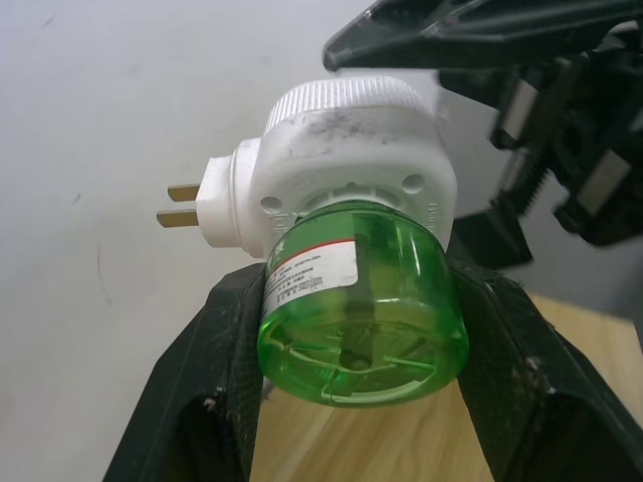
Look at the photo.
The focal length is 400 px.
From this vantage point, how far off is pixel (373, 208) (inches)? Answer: 3.3 inches
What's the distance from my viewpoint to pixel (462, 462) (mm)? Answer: 278 millimetres
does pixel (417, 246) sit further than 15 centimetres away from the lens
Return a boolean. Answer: False
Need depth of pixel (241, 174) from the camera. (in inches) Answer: 4.2 inches
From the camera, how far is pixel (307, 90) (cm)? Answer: 10.0 centimetres
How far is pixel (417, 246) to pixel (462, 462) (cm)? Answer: 26.9 centimetres
